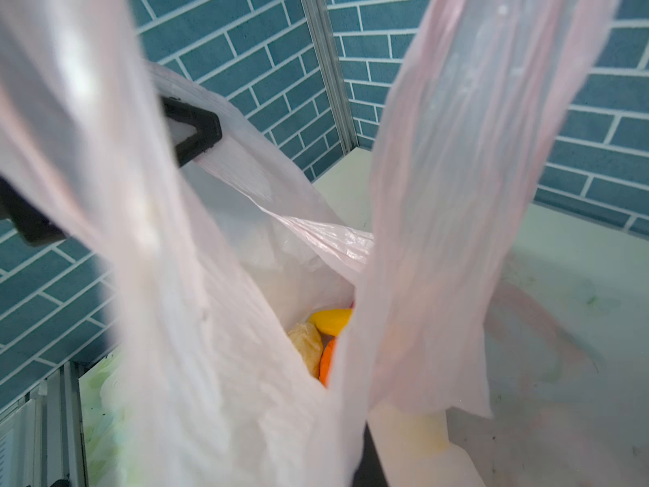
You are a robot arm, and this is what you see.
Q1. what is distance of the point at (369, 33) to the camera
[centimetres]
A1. ~50.9 cm

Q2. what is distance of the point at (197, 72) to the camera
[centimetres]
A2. ~48.5 cm

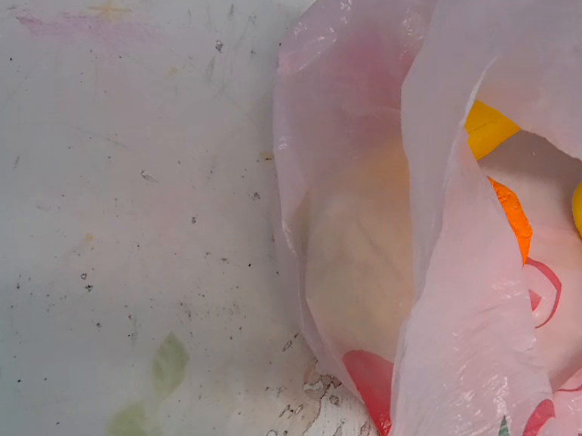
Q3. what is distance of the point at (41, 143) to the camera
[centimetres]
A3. ~34.0 cm

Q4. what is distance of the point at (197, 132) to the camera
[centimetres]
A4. ~34.9 cm

